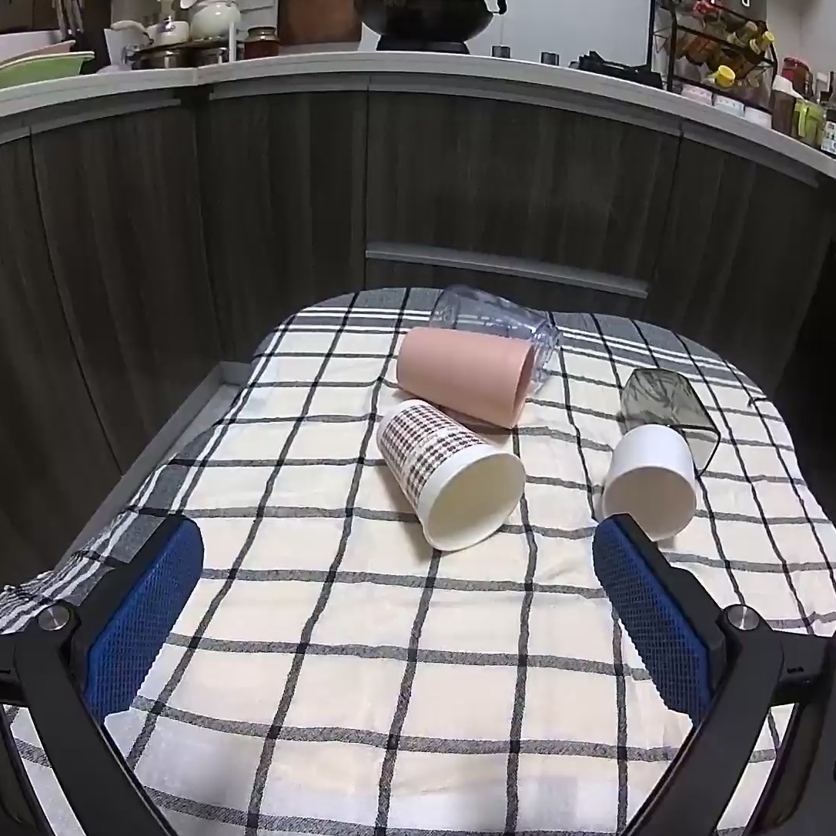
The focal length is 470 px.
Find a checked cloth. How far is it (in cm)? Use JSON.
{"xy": [349, 690], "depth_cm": 20.5}
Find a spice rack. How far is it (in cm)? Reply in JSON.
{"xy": [674, 26], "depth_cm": 77.0}
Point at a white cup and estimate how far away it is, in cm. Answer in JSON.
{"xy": [649, 485], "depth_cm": 27.2}
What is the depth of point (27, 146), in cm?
44.3
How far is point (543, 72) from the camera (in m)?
0.66
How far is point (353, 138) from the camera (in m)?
0.81
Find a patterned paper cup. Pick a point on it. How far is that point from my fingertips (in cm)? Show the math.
Where the fingertips would meet: pixel (397, 508), depth ≈ 13.1 cm
Patterned paper cup: pixel (461, 485), depth ≈ 26.5 cm
Ahead = object depth - fingertip depth = 26.5 - 13.1 = 13.4 cm
Right of the fingertips ≈ 3.6 cm
Down from the fingertips ≈ 2.2 cm
Straight-line distance = √(ahead² + right² + down²) = √(13.4² + 3.6² + 2.2²) = 14.0 cm
